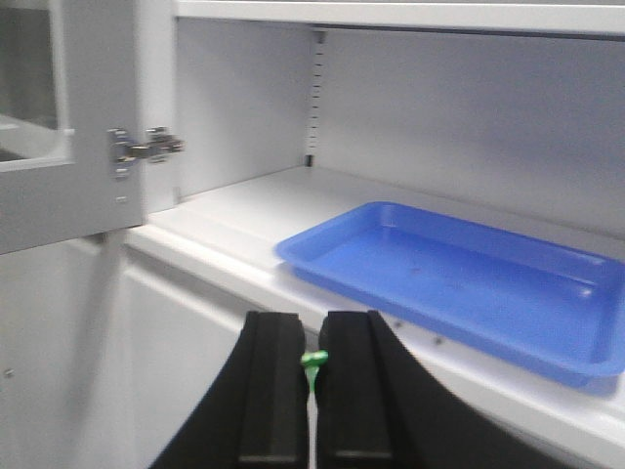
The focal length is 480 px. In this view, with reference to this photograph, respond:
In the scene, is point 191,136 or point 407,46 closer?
point 191,136

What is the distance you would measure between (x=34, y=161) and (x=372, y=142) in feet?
1.808

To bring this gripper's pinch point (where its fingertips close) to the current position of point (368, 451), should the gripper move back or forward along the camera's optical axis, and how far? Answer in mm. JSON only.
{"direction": "back", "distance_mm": 53}

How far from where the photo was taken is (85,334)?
31.23 inches

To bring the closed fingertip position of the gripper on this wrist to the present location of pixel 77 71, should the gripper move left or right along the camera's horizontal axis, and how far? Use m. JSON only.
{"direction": "left", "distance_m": 0.255}

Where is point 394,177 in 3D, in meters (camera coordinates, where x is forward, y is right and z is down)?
(0.880, 0.151, -0.076)

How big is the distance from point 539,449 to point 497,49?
56.9cm

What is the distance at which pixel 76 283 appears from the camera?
778 millimetres

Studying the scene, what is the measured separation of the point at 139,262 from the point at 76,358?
30.4 centimetres

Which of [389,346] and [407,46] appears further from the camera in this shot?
[407,46]

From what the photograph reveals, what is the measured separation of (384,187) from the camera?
0.863 meters

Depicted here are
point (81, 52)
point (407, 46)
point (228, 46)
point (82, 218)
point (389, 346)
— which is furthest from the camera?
point (407, 46)

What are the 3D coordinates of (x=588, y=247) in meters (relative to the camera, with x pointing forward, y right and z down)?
(0.648, 0.369, 0.038)

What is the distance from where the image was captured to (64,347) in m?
0.853

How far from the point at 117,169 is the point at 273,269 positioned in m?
0.232

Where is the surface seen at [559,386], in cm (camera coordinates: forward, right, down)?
(37.3, 19.0, 12.9)

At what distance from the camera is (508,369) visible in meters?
0.391

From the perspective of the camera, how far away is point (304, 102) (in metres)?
0.922

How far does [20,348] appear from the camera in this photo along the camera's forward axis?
98.9 centimetres

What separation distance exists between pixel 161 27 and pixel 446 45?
1.423 feet

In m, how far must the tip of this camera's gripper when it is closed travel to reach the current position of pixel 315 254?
0.429

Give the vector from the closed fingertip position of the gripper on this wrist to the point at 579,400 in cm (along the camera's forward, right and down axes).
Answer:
(24.1, 19.9, 10.5)

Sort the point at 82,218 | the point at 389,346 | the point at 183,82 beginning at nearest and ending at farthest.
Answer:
1. the point at 389,346
2. the point at 82,218
3. the point at 183,82

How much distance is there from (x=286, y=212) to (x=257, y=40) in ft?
0.934

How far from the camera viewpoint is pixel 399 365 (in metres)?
0.092

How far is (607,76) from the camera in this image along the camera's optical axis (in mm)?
655

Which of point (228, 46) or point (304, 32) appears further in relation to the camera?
point (304, 32)
